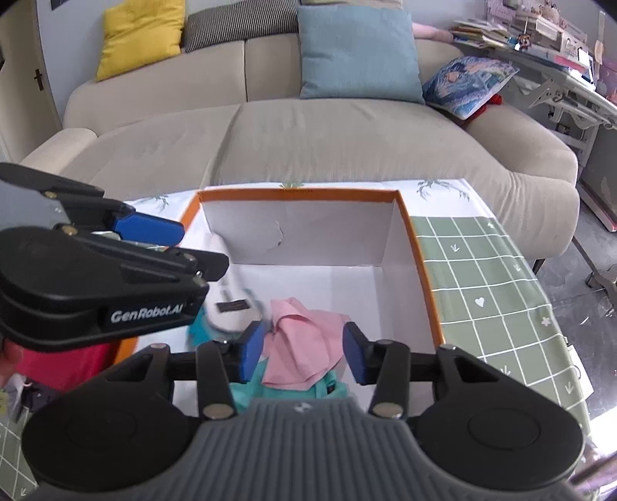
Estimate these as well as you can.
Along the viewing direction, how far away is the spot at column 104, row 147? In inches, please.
29.5in.

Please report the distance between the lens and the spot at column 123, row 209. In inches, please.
5.5in.

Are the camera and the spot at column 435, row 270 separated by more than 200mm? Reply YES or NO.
YES.

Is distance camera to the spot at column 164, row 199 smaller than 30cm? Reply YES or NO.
NO.

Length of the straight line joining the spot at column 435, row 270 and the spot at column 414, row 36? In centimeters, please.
107.4cm.

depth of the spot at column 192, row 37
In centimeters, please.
81.9cm.

